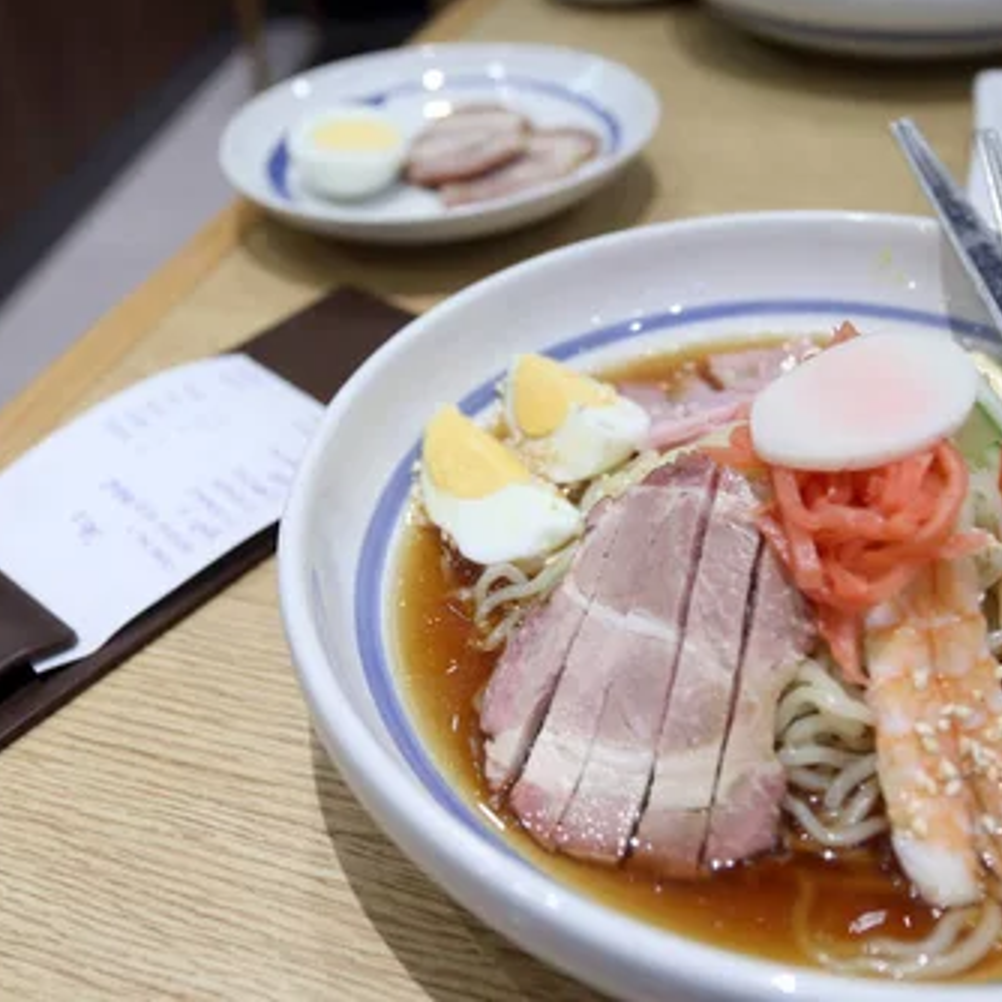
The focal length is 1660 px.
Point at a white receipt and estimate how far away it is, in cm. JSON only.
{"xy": [139, 493], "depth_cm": 48.9}
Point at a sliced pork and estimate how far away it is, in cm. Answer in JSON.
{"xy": [703, 685], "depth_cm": 37.4}
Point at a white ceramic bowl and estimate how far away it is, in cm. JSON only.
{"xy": [916, 10], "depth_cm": 69.6}
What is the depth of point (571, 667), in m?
0.385
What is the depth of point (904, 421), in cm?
38.4
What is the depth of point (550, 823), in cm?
36.3
